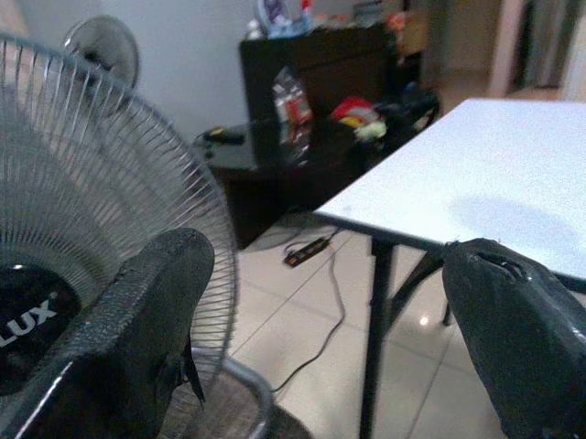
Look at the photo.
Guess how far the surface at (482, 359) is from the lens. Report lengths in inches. About 3.2 inches.
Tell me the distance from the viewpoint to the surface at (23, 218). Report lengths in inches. The camera is 8.9 inches from the surface at (23, 218).
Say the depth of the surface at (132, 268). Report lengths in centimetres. Approximately 7.2 centimetres.
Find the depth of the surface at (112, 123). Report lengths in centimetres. Estimated at 24.7 centimetres.
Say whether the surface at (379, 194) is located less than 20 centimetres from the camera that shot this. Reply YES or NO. NO.
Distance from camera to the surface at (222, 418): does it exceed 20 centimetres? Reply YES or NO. YES.
